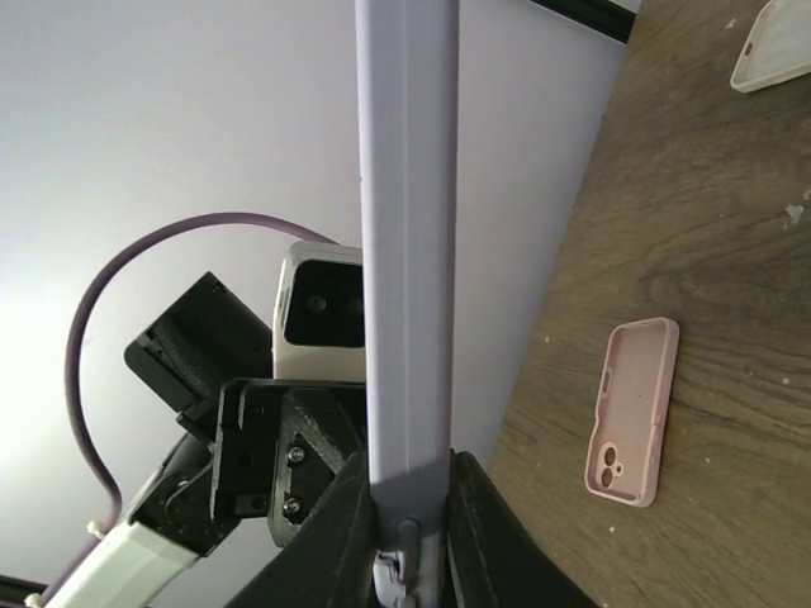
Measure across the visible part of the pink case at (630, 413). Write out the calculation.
Physical size: about 15.5 cm
Endpoints: (617, 501), (644, 320)
Size in the image = sqrt((644 - 617)^2 + (501 - 320)^2) = 183 px
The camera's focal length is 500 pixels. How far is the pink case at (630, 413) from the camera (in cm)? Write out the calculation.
Distance = focal length * physical size / size in the image = 500 * 15.5 / 183 = 42.3 cm
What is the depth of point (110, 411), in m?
0.663
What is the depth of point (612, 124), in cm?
63.5
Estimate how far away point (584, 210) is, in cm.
63.5
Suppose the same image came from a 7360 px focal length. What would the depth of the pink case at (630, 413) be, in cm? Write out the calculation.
Distance = focal length * physical size / size in the image = 7360 * 15.5 / 183 = 623.4 cm
